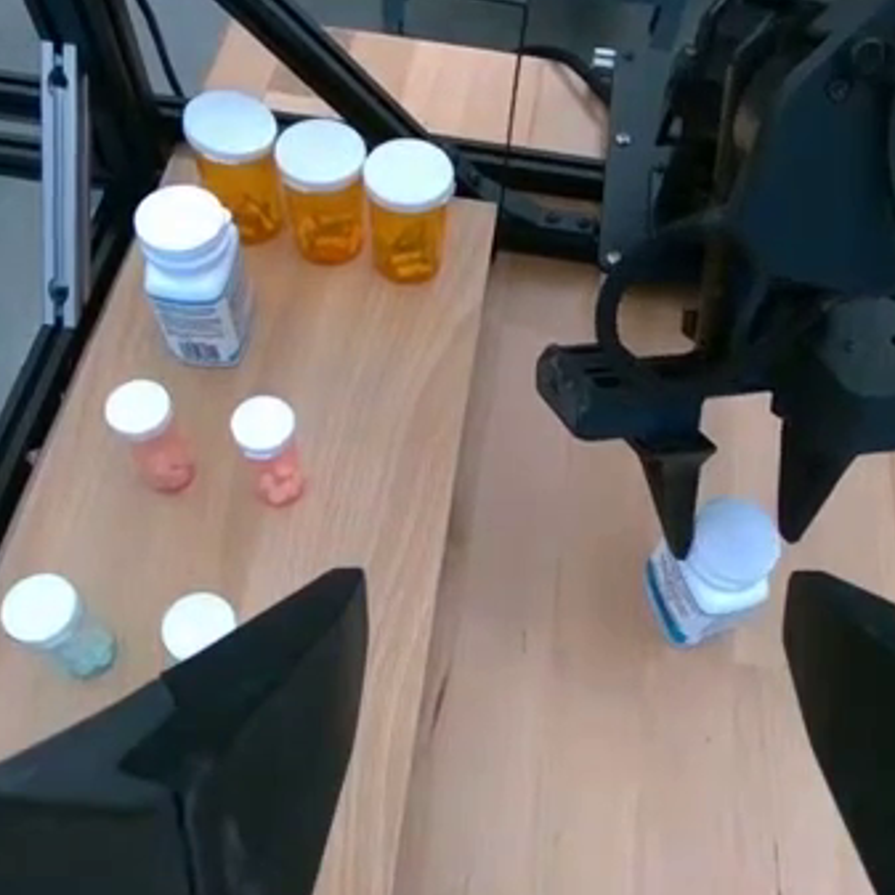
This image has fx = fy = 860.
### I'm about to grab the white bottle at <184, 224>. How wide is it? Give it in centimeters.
4.5 centimeters

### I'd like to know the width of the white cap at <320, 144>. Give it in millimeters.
43 millimeters

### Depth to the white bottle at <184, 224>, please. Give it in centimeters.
37.4 centimeters

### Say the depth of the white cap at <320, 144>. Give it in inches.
17.0 inches

